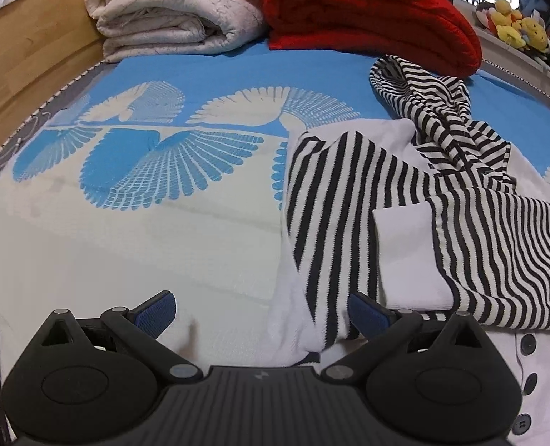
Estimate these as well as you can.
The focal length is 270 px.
From where the picture was taken, the folded cream quilt at (178,23) is about 0.544 metres away.
The real-world distance between the folded red blanket at (371,29) and the folded cream quilt at (178,23) is approximately 0.510 metres.
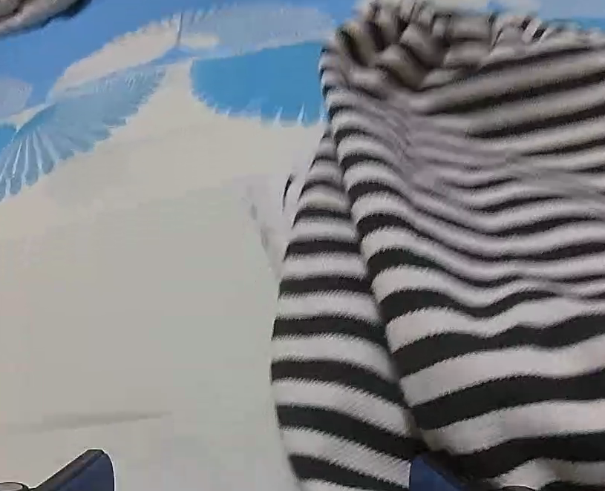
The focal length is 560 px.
From where the picture was taken, the bed cover at (42,312) is about 0.271 metres away.
The real-world distance between the bed cover at (42,312) and pixel (233,243) is approximately 0.110 metres.
